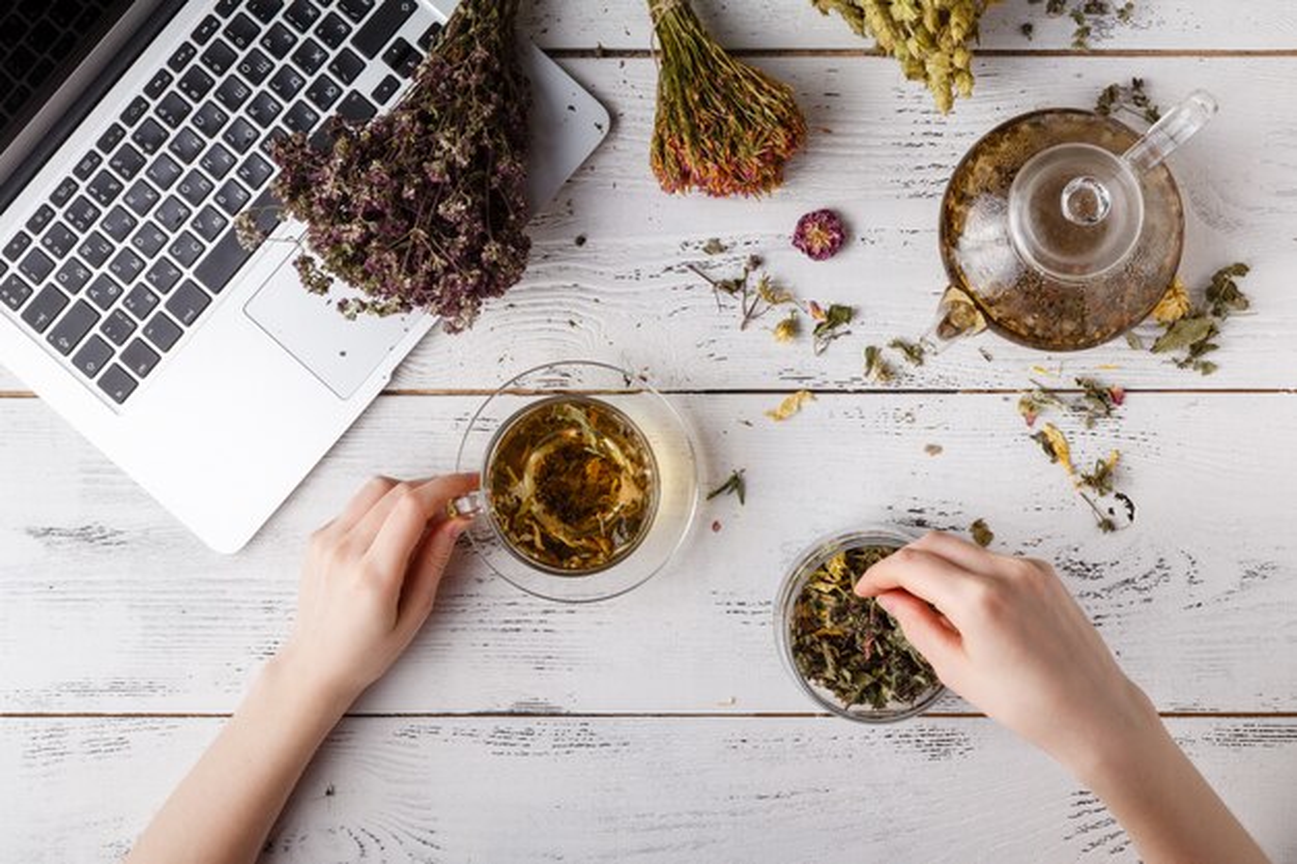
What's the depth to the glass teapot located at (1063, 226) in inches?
Roughly 39.8 in.
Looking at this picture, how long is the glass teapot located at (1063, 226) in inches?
Roughly 8.1 in at its longest.
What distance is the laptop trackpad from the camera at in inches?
Estimated at 42.4 in.
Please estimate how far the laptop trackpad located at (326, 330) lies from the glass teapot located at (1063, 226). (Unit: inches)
It's about 16.8 in.
